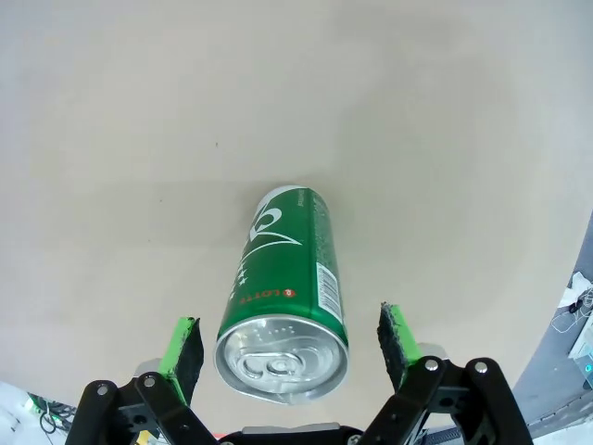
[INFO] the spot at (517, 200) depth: 22.1 centimetres
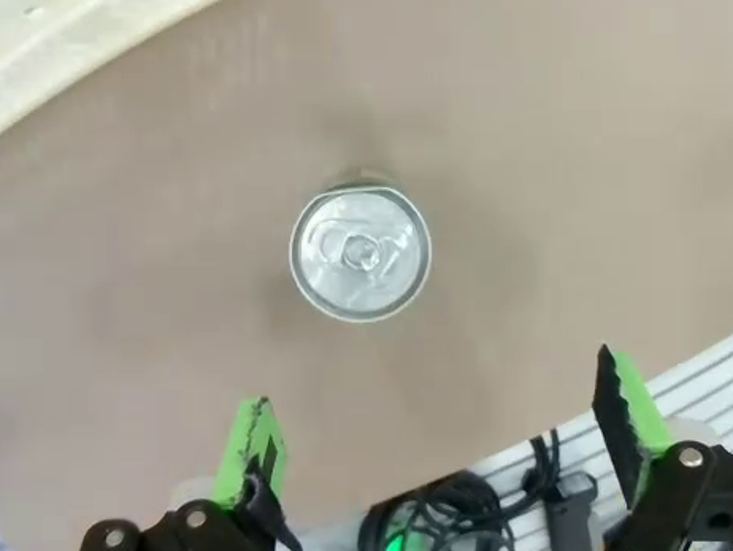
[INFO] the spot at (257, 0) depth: 31.1 centimetres
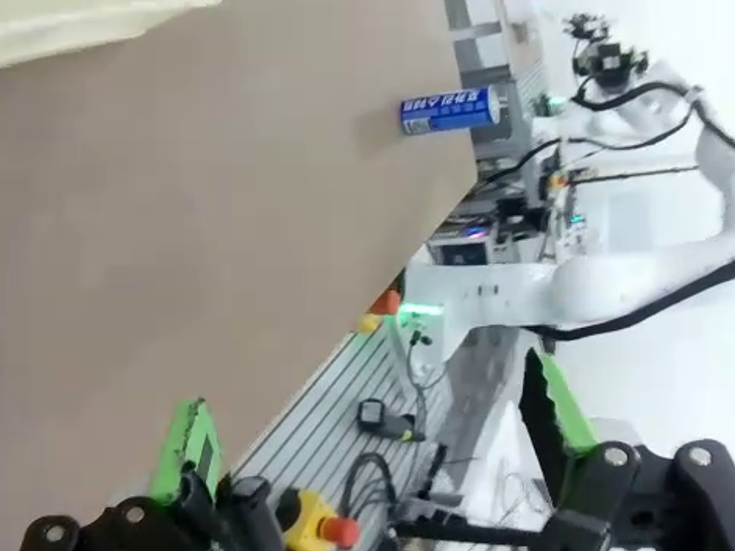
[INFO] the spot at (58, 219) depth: 30.2 centimetres
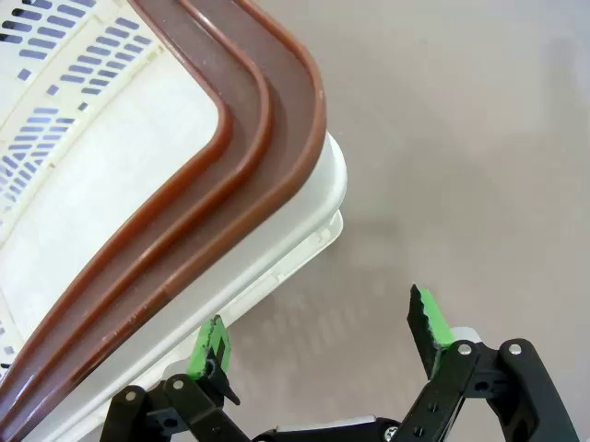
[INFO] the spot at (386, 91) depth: 24.7 centimetres
